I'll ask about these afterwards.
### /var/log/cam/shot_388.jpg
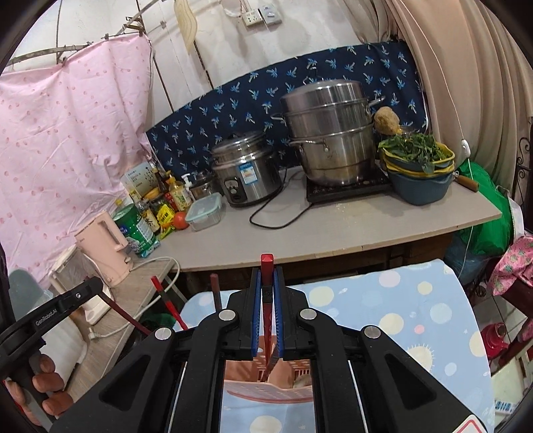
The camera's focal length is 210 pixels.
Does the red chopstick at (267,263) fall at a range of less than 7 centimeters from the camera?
No
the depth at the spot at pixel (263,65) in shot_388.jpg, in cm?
80.2
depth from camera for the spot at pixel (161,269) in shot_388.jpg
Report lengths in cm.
58.4
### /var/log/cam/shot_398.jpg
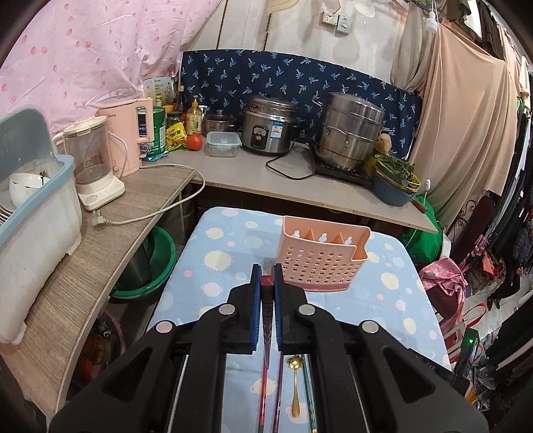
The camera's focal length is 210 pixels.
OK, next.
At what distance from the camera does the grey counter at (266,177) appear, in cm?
75.4
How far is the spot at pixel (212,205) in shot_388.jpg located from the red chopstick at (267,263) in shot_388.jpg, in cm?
70.3
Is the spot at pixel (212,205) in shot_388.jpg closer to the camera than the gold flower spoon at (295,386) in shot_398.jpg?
No
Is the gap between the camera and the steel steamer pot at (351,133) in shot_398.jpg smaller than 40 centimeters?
No
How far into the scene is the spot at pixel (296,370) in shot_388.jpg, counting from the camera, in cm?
27.7
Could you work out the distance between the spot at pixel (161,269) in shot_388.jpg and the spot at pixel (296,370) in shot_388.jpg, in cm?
50.2
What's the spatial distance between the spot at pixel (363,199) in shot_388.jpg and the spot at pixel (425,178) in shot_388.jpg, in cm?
22.3
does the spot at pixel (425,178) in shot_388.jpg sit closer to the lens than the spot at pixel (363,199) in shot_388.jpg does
Yes
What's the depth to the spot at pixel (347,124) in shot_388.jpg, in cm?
49.5
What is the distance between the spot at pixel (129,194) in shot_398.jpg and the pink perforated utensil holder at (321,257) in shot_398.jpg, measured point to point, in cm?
52.1
